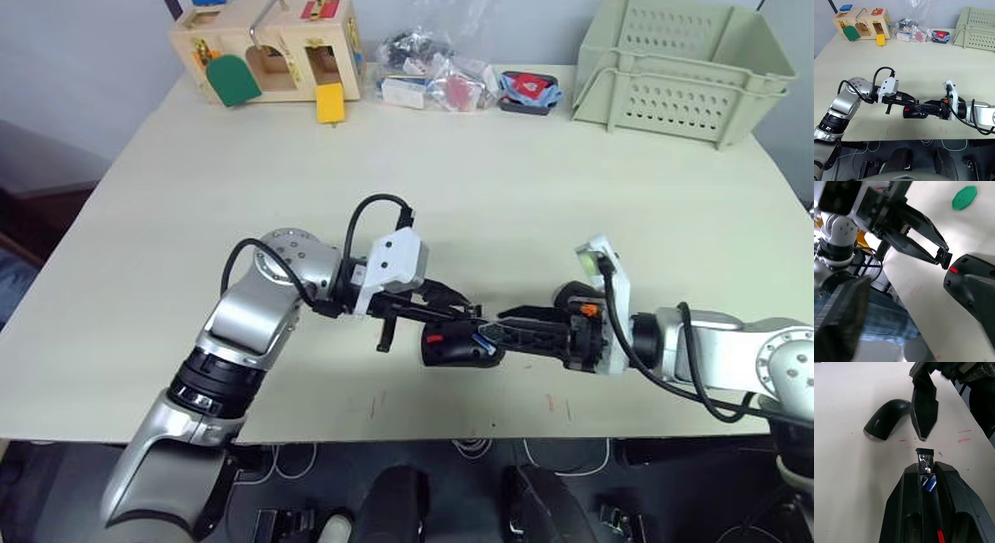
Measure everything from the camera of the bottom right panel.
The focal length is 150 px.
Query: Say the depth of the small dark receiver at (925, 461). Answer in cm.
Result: 11.0 centimeters.
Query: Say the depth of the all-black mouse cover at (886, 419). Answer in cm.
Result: 26.3 centimeters.
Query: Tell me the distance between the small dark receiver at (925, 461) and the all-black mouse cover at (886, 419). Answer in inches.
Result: 6.9 inches.
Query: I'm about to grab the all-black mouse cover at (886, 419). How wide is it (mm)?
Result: 42 millimeters.
